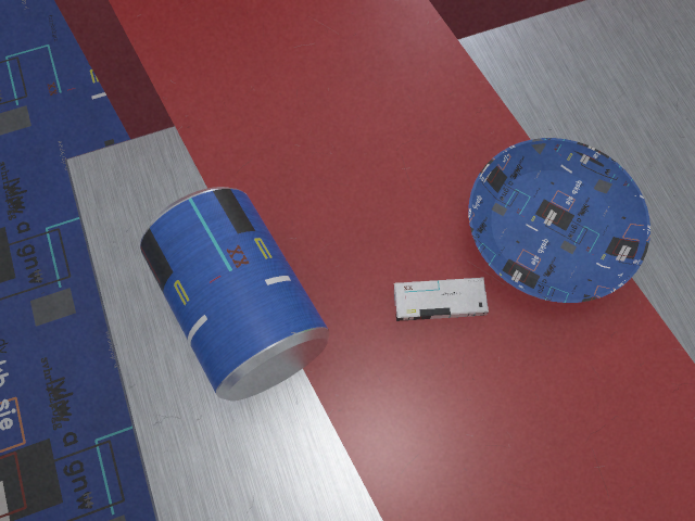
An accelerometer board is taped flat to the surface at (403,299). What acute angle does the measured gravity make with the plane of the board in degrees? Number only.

90

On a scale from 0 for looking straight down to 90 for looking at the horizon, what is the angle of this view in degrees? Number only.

21

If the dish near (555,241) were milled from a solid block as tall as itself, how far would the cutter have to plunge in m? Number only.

0.014

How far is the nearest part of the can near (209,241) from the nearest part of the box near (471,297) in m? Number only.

0.051

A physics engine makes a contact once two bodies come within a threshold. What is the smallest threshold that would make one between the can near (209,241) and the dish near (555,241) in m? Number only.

0.113

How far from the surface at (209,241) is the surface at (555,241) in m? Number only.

0.230

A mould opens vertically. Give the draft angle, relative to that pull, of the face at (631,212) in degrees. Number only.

50

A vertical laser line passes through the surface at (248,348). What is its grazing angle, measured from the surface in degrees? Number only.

75

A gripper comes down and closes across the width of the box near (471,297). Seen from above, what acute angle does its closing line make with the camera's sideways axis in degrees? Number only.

86

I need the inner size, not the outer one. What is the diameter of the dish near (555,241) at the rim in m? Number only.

0.116

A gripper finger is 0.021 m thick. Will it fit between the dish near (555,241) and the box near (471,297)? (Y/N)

N

